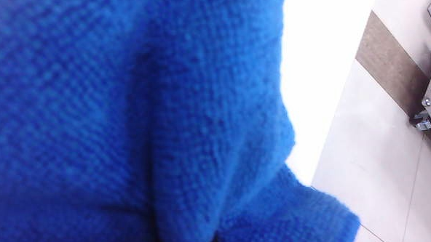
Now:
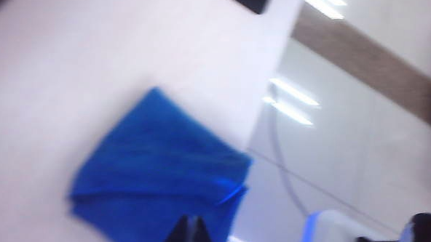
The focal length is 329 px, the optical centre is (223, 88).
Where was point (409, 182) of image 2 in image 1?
[366, 160]
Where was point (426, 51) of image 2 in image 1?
[409, 24]
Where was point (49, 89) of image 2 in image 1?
out of view
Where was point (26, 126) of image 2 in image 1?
out of view
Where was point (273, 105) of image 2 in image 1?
hidden
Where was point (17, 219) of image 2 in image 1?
out of view
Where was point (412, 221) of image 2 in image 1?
moved
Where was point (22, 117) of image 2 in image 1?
out of view
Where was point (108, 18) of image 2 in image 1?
out of view
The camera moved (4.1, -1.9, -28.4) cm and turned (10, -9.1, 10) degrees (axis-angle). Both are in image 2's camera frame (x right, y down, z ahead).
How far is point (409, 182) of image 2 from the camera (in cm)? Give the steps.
Same point in image 1: (366, 160)
Lens distortion: small
Corrected for the turn = (366, 160) rotated by (-10, 9.1, -10) degrees = (461, 198)
Shift in x = 461 - 409 = 52 px
Pixels from centre = 461 - 223 = 238 px
Depth = (focal length · move right - pixels from centre · move ahead) / shift = (329 · 4.1 - 238 · (-28.4)) / 52 = (1348.9 - (-6759.2)) / 52 = 8108.1 / 52 = 155.9 cm
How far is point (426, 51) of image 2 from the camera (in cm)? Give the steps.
Same point in image 1: (409, 24)
Lens distortion: small
Corrected for the turn = (409, 24) rotated by (-10, 9.1, -10) degrees = (468, 40)
Shift in x = 468 - 426 = 42 px
Pixels from centre = 468 - 223 = 245 px
Depth = (focal length · move right - pixels from centre · move ahead) / shift = (329 · 4.1 - 245 · (-28.4)) / 42 = (1348.9 - (-6958)) / 42 = 8306.9 / 42 = 197.8 cm
